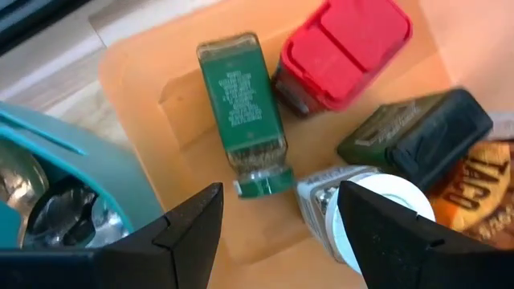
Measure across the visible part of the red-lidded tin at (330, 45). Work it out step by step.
Actual span ≈ 4.2 cm
Edge pixels: (306, 22), (369, 82)
Apparent span = sqrt((369 - 306)^2 + (82 - 22)^2) = 87 px
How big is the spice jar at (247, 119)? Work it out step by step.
Actual span ≈ 10.0 cm
Edge pixels: (225, 38), (269, 194)
Apparent span = sqrt((269 - 225)^2 + (194 - 38)^2) = 162 px
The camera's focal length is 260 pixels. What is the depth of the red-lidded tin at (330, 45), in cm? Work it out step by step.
Depth = focal length * actual span / apparent span = 260 * 4.2 / 87 = 12.6 cm
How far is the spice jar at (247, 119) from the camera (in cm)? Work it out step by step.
Depth = focal length * actual span / apparent span = 260 * 10.0 / 162 = 16.0 cm
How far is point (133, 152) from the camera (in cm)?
20.2
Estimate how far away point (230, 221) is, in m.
0.209
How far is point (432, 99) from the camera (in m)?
0.139
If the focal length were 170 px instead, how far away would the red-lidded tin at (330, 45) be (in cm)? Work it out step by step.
Depth = focal length * actual span / apparent span = 170 * 4.2 / 87 = 8.2 cm
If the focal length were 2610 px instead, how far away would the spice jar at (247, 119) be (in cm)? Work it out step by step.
Depth = focal length * actual span / apparent span = 2610 * 10.0 / 162 = 161.1 cm
